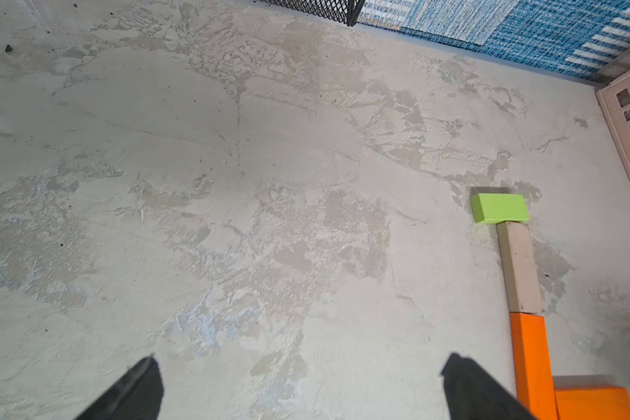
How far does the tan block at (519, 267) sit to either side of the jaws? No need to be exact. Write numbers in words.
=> Right twenty-two centimetres
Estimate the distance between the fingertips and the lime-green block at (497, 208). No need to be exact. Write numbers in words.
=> Thirty-three centimetres
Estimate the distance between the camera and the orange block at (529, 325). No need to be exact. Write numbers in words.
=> Thirty-two centimetres
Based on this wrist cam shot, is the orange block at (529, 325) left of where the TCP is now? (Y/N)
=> N
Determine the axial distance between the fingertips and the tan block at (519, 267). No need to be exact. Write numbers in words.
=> Twenty-one centimetres
